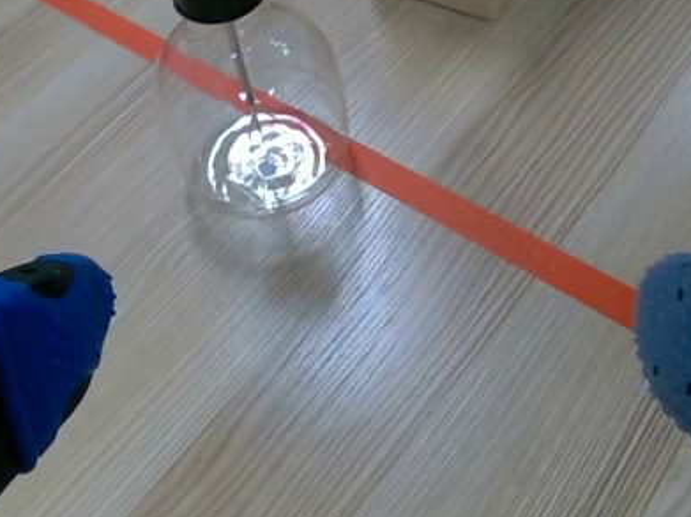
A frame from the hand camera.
> Which has more distance from the camera: the spot at pixel x=64, y=106 or the spot at pixel x=690, y=479?
the spot at pixel x=64, y=106
> Check whether the distance from the camera to the spot at pixel x=193, y=314 is below 30 in.
yes
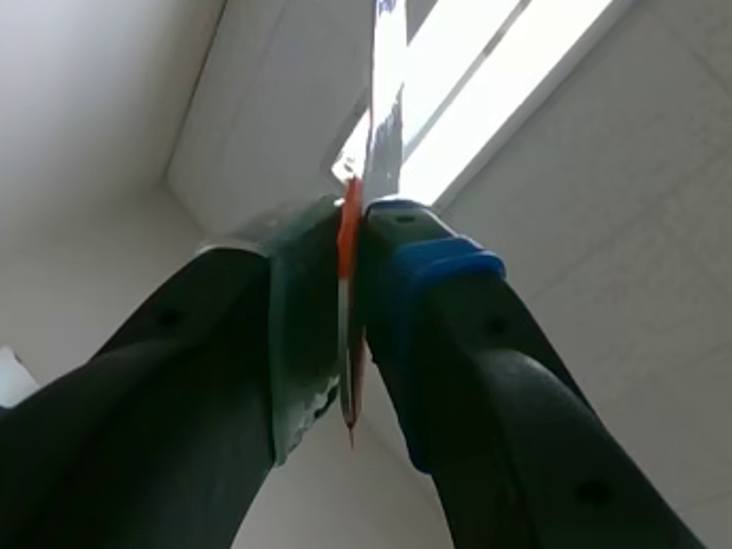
> Which has more distance from the camera: the spot at pixel x=577, y=162 or the spot at pixel x=213, y=128?
the spot at pixel x=213, y=128
> Check whether the distance from the camera to the spot at pixel x=650, y=158 is below 31 in.
no
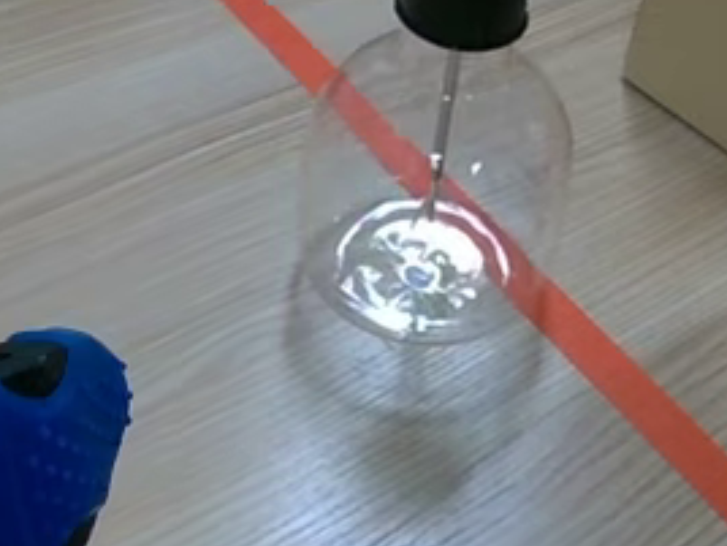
> Which has more distance from the camera: the spot at pixel x=264, y=142 or the spot at pixel x=495, y=517?
the spot at pixel x=264, y=142
> Check whether the distance from the camera to the spot at pixel x=492, y=36 is below 9.3 in.
no
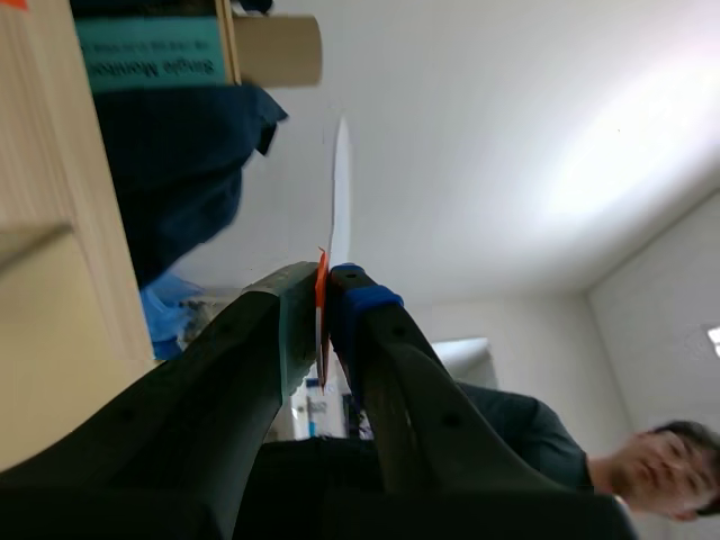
> Which has more distance from the camera: the spot at pixel x=87, y=321 or the spot at pixel x=26, y=329?
the spot at pixel x=87, y=321
> Check whether the distance from the camera to the spot at pixel x=275, y=158 is below 72 in.
yes
